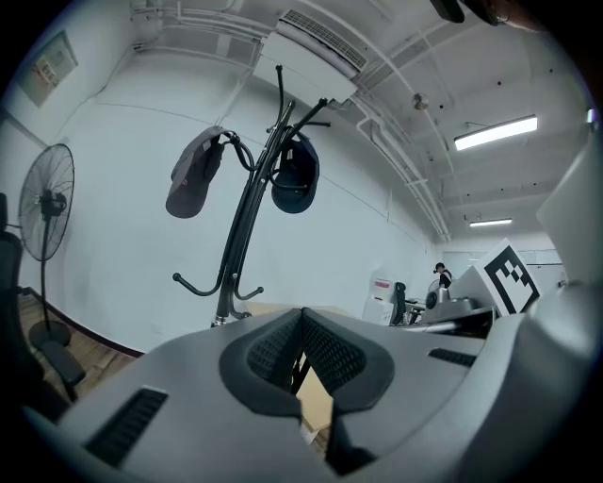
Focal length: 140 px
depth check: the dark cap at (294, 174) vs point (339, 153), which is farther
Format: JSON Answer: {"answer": "point (339, 153)"}
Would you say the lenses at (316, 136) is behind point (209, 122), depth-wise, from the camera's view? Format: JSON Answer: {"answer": null}
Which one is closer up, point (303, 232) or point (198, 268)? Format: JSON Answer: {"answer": "point (198, 268)"}
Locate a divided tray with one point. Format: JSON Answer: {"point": null}
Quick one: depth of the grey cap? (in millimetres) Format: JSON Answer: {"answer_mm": 353}
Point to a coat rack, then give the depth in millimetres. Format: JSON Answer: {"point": [247, 222], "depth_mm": 343}
